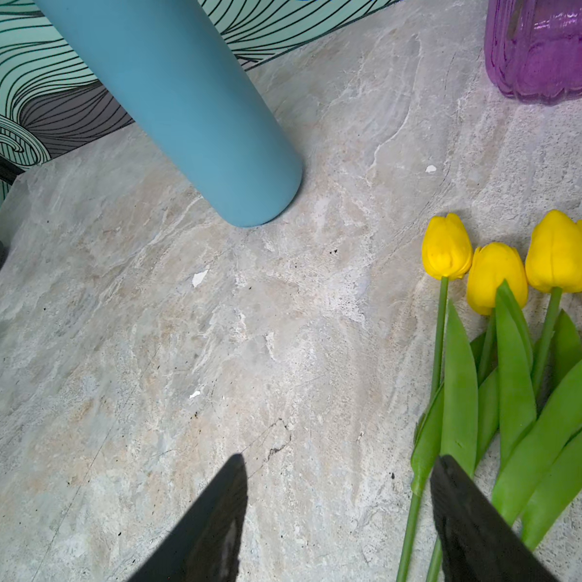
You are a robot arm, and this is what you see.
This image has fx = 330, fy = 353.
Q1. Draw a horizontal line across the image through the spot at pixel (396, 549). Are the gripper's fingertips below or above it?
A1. Above

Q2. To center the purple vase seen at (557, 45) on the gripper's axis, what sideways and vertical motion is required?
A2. Right by 15.4 centimetres, then up by 12.8 centimetres

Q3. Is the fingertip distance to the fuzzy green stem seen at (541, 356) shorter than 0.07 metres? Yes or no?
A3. No

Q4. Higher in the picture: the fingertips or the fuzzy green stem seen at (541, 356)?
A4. The fuzzy green stem seen at (541, 356)

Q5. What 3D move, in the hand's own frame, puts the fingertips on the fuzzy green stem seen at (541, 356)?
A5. Right by 11.8 centimetres, then down by 3.0 centimetres, then forward by 9.1 centimetres

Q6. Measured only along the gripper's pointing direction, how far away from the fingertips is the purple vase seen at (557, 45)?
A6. About 21.5 centimetres

